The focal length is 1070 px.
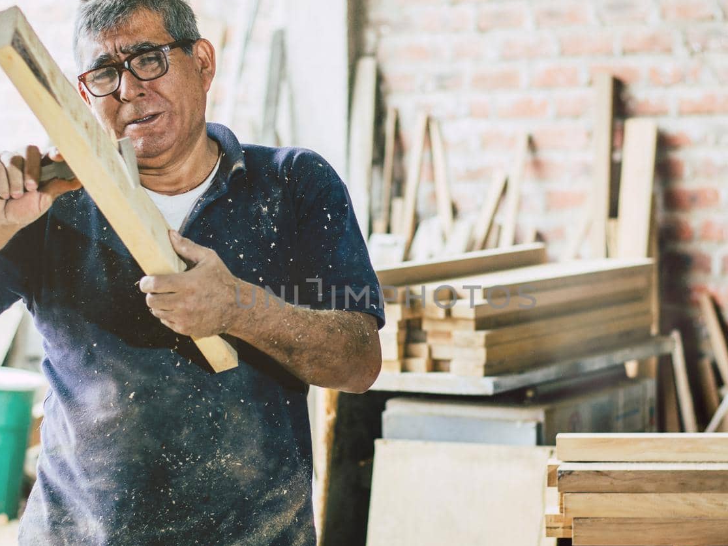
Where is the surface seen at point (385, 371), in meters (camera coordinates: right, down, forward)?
(0.07, 0.31, 3.35)

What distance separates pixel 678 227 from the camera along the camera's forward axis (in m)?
4.45

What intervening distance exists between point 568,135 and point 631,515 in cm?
268

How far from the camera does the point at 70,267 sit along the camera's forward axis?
5.93ft

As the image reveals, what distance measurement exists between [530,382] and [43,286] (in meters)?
1.84

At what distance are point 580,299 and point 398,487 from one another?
864 mm

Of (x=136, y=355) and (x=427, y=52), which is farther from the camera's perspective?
(x=427, y=52)

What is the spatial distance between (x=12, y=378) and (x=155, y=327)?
10.5 ft

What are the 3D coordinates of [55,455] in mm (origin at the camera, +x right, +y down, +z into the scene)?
(-514, 304, 1792)

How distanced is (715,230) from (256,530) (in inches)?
124

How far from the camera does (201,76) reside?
188 cm

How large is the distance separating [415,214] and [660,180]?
3.52 feet

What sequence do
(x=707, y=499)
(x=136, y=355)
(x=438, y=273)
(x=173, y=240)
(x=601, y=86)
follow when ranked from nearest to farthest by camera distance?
(x=173, y=240) < (x=136, y=355) < (x=707, y=499) < (x=438, y=273) < (x=601, y=86)

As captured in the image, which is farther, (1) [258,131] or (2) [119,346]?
(1) [258,131]

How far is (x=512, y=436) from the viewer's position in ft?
10.7

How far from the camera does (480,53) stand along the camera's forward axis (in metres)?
4.66

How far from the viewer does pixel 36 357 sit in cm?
531

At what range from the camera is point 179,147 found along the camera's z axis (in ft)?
5.95

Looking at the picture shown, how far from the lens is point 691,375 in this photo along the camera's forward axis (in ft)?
14.7

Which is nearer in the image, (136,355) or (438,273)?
(136,355)

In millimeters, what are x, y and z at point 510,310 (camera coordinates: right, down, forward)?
(453, 115, 3315)

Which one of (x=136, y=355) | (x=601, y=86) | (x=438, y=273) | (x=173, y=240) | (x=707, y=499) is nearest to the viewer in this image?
(x=173, y=240)

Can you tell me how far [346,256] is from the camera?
5.96 ft
